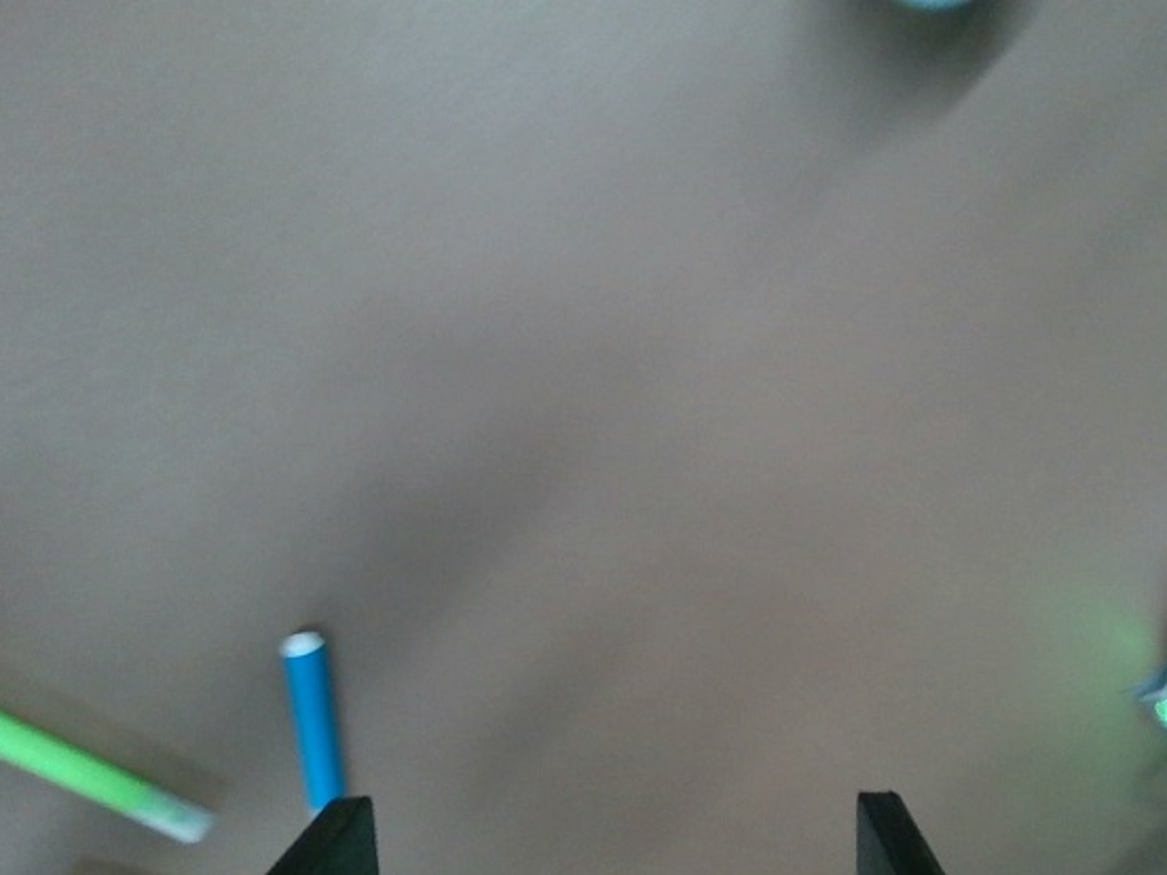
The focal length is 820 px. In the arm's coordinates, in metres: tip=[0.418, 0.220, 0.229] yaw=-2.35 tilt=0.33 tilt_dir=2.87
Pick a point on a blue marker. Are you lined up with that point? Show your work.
Blue marker: at (301, 649)
Where the gripper would land: (556, 444)
Error right in the image: about -0.124 m
Error up in the image: about -0.086 m
Image right, in the arm's axes = (cos(yaw), sin(yaw)) = (cos(-2.35), sin(-2.35)) = (-0.703, -0.711)
Image up, in the arm's axes = (-sin(yaw), cos(yaw)) = (0.711, -0.703)
Move = error right * image right + error up * image up = -0.124 * (-0.703, -0.711) + (-0.086) * (0.711, -0.703) = (0.026, 0.149) m
New position = tip + move = (0.418, 0.220) + (0.026, 0.149) = (0.444, 0.369) m
Length of the move = sqrt(0.026^2 + 0.149^2) = 0.151 m
Lined up (within 0.02 m)? 0.151 >= 0.02, so no
